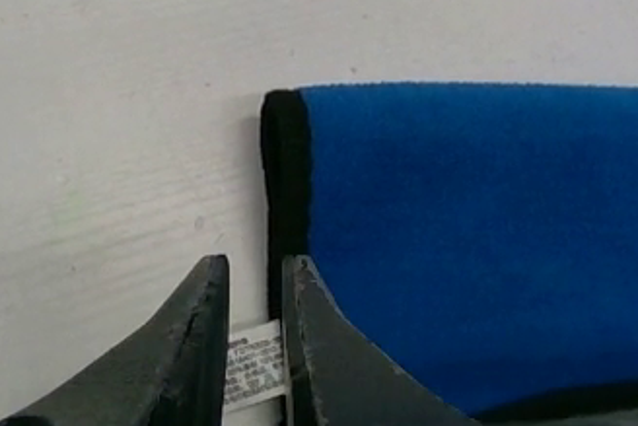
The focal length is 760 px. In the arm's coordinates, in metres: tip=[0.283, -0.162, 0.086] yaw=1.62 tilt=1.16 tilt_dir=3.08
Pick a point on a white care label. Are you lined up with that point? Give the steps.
White care label: at (255, 351)
Spot straight below the gripper: (200, 304)
Gap right in the image ≈ 0.016 m
Gap up in the image ≈ -0.013 m
Image right, in the arm's axes = (cos(yaw), sin(yaw)) = (cos(1.62), sin(1.62)) = (-0.049, 0.999)
Image up, in the arm's axes = (-sin(yaw), cos(yaw)) = (-0.999, -0.049)
Move = gap right × image right + gap up × image up = 0.016 × (-0.049, 0.999) + (-0.013) × (-0.999, -0.049) = (0.012, 0.017) m
New position = tip + move = (0.283, -0.162) + (0.012, 0.017) = (0.295, -0.145) m
Length of the move = √(0.012² + 0.017²) = 0.021 m
Lined up (within 0.02 m)? 0.021 ≥ 0.02, so no
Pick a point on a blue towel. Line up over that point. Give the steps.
Blue towel: at (553, 249)
Spot straight below the gripper: (200, 304)
Gap right in the image ≈ 0.115 m
Gap up in the image ≈ 0.020 m
Image right, in the arm's axes = (cos(yaw), sin(yaw)) = (cos(1.62), sin(1.62)) = (-0.049, 0.999)
Image up, in the arm's axes = (-sin(yaw), cos(yaw)) = (-0.999, -0.049)
Move = gap right × image right + gap up × image up = 0.115 × (-0.049, 0.999) + 0.020 × (-0.999, -0.049) = (-0.026, 0.114) m
New position = tip + move = (0.283, -0.162) + (-0.026, 0.114) = (0.257, -0.048) m
Length of the move = √((-0.026)² + 0.114²) = 0.117 m
Lined up before the move (within 0.02 m)? 0.117 ≥ 0.02, so no
